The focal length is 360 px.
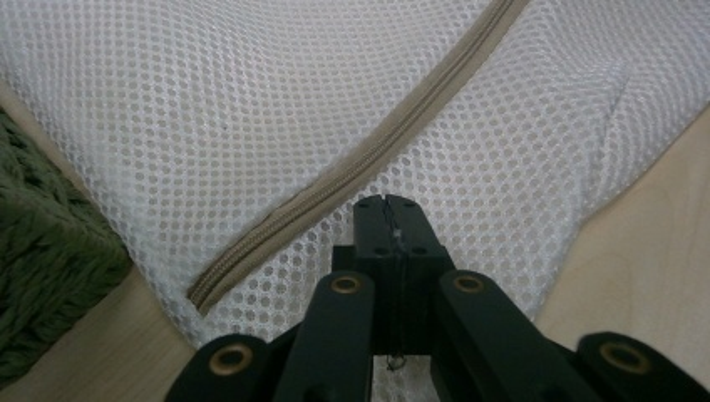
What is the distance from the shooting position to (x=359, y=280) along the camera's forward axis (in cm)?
7.2

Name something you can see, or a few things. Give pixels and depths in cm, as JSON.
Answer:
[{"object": "tan zipper", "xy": [377, 154], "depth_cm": 10.7}]

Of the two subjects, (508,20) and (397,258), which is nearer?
(397,258)

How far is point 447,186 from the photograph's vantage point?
102 mm

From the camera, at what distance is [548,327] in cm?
9.1

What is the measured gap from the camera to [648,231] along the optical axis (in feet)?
0.366

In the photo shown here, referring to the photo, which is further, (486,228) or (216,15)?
(216,15)

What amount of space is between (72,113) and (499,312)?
0.133 metres

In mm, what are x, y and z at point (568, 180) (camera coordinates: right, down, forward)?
(56, -6, 95)

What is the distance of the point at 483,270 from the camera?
92mm

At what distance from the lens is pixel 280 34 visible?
0.455 feet

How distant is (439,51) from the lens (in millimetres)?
127

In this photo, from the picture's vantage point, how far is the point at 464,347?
0.189 ft

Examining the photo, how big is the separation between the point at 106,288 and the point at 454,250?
10.1cm

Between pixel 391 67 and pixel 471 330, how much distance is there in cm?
9.7

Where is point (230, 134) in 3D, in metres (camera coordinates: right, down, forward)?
(-0.039, -0.021, 0.113)

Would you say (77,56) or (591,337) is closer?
(591,337)

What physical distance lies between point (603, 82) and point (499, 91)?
0.105ft
